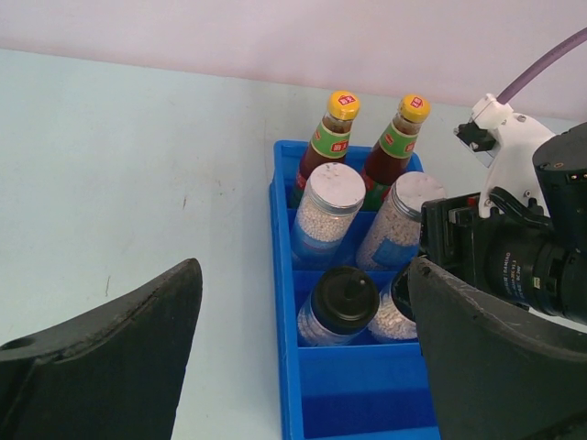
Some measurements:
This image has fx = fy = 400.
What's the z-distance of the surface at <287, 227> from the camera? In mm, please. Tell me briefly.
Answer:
The surface at <287, 227> sits 431 mm from the camera.
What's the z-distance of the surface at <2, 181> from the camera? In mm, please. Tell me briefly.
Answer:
The surface at <2, 181> sits 495 mm from the camera.
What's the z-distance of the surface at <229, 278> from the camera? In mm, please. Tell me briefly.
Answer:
The surface at <229, 278> sits 479 mm from the camera.
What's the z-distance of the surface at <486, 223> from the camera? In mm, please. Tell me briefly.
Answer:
The surface at <486, 223> sits 271 mm from the camera.
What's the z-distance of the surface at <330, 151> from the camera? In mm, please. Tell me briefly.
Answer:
The surface at <330, 151> sits 430 mm from the camera.
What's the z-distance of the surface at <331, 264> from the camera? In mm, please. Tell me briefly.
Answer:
The surface at <331, 264> sits 506 mm from the camera.
